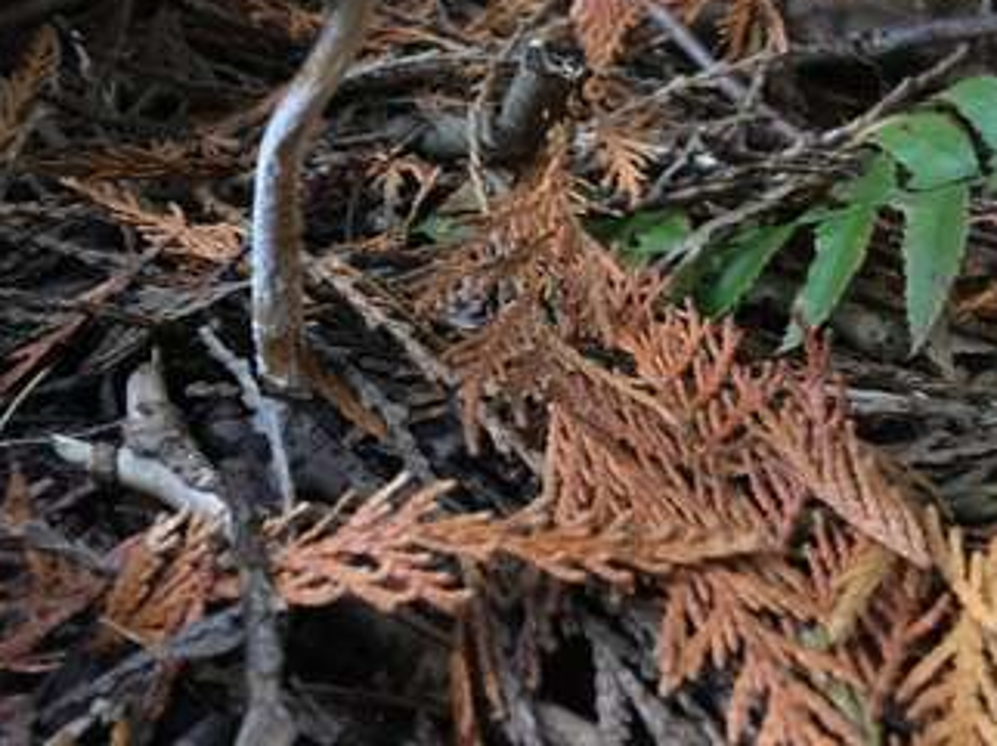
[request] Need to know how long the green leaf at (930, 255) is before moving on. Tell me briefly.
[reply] Physically, the green leaf at (930, 255) is about 1.0 inches in length.
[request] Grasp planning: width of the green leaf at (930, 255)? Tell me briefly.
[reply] To grasp the green leaf at (930, 255), the gripper must open about 0.4 inches.
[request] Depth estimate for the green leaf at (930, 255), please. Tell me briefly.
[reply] The depth of the green leaf at (930, 255) is 13.4 inches.
